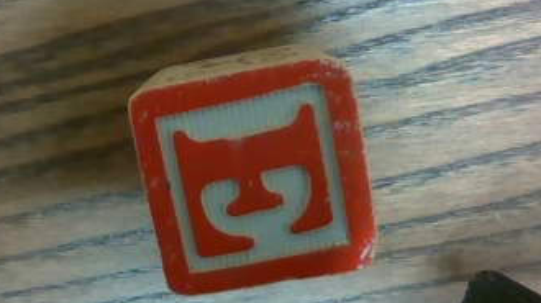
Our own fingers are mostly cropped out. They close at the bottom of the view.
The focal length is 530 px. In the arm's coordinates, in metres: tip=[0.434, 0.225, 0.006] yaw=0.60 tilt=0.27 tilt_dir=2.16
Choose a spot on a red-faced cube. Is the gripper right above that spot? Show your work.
Red-faced cube: at (253, 190)
Where the gripper would land: (209, 267)
Error right in the picture ≈ 0.006 m
Error up in the picture ≈ 0.026 m
Picture right, in the arm's axes = (cos(yaw), sin(yaw)) = (cos(0.60), sin(0.60)) = (0.825, 0.565)
Picture up, in the arm's axes = (-sin(yaw), cos(yaw)) = (-0.565, 0.825)
Move = error right · picture right + error up · picture up = 0.006 · (0.825, 0.565) + 0.026 · (-0.565, 0.825) = (-0.010, 0.025) m
Goal = tip + move = (0.434, 0.225) + (-0.010, 0.025) = (0.424, 0.250) m
Distance to move = √((-0.010)² + 0.025²) = 0.027 m
Lined up (within 0.02 m)? 0.027 ≥ 0.02, so no
